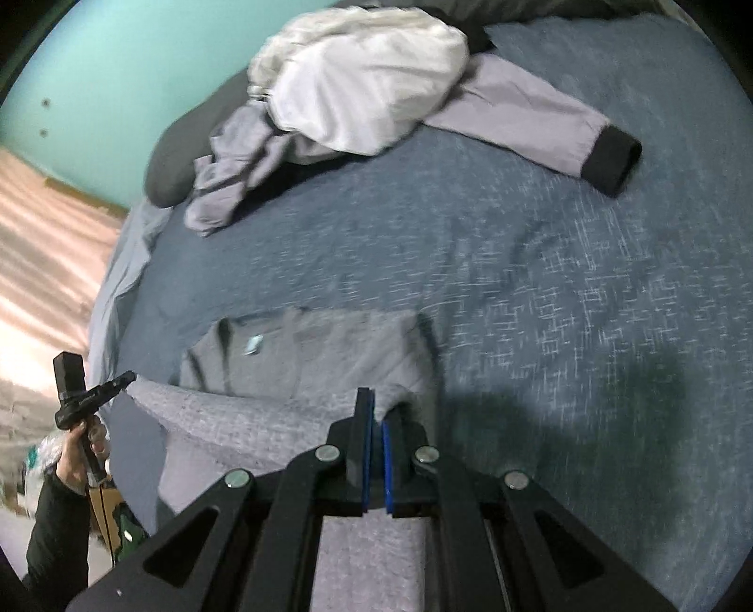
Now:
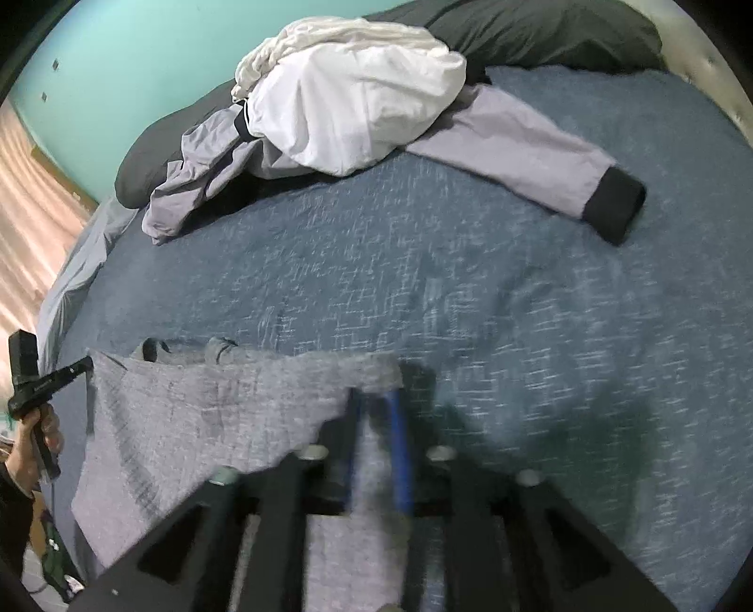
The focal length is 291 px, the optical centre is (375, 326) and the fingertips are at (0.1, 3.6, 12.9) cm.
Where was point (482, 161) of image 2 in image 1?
[493, 130]
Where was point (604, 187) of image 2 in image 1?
[598, 147]
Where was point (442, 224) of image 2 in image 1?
[465, 191]
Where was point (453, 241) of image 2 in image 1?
[476, 205]
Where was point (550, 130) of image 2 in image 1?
[549, 95]
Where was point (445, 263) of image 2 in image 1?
[471, 224]
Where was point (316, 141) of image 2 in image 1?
[344, 128]
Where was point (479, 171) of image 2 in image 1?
[491, 140]
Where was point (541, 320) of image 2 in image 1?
[549, 265]
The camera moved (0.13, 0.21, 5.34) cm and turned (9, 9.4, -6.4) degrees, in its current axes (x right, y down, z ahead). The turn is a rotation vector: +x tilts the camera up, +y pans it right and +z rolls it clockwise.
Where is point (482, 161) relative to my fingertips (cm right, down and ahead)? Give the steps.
Match in image 1: (493, 130)
Lens distortion: too large to triangulate
Depth by eye ≈ 21.5 cm
Right of the camera ≈ 9.5 cm
Down from the camera ≈ -14.6 cm
From the fingertips = (right, down, depth) - fingertips = (9.5, -14.6, 21.5) - (0.1, 3.6, 12.9) = (9.4, -18.2, 8.6) cm
Would closing now pinch that exact spot? no
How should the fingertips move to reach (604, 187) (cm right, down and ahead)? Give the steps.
Match in image 1: (598, 147)
Lens distortion: too large to triangulate
Depth by eye ≈ 14.2 cm
Right of the camera ≈ 16.4 cm
Down from the camera ≈ -10.0 cm
From the fingertips = (right, down, depth) - fingertips = (16.4, -10.0, 14.2) - (0.1, 3.6, 12.9) = (16.3, -13.6, 1.3) cm
Would closing now pinch that exact spot? no
